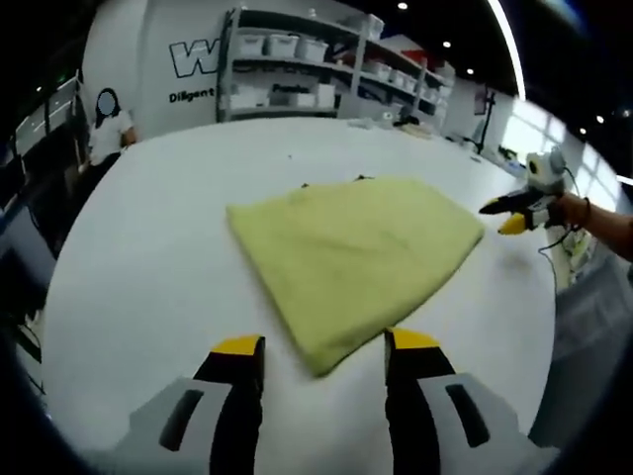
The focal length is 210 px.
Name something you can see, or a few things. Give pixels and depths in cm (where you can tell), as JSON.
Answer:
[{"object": "person", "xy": [107, 129]}, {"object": "white worktop", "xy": [148, 297], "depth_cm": 13.7}]

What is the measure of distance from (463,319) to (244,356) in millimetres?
194

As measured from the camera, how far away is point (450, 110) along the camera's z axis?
12.469ft

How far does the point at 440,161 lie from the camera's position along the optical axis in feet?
2.17

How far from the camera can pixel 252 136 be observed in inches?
22.45

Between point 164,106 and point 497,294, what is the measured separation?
273.0 cm

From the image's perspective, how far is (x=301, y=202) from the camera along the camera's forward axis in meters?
0.28

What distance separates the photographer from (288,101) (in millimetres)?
2342

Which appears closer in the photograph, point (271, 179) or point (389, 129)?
point (271, 179)

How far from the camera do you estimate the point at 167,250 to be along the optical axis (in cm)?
18.3

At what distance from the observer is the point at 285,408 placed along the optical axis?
9.8 cm

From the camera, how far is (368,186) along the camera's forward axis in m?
0.34

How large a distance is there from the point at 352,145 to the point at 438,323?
54.2 cm

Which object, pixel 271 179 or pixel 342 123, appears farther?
pixel 342 123

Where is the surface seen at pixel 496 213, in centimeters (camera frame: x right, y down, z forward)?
(31.0, -4.2, 27.5)

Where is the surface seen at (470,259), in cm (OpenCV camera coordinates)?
(20.3, 3.1, 23.3)

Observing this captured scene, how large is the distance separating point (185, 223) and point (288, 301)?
0.17 meters

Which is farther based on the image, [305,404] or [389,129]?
[389,129]
